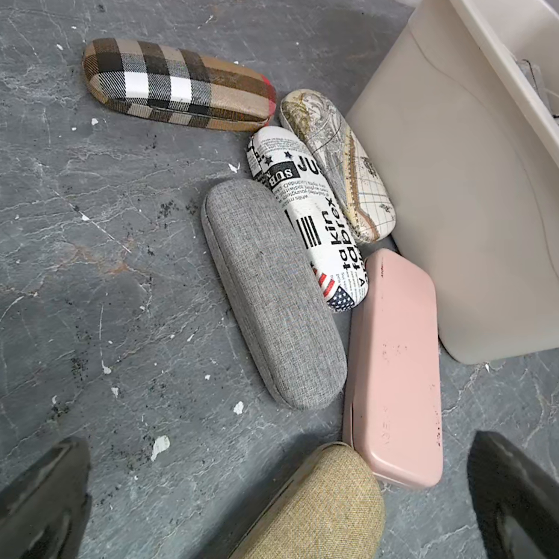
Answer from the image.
<question>Is the grey case located at (x=285, y=319) less than 12 centimeters in width? (Y/N)</question>
<answer>Y</answer>
<question>In image coordinates, is the pink case located at (x=393, y=432) located right or left of the grey case located at (x=285, y=319)?</question>
<answer>right</answer>
<question>When the grey case located at (x=285, y=319) is moved to the pink case located at (x=393, y=432), is the motion up or down in the image?</question>
<answer>down</answer>
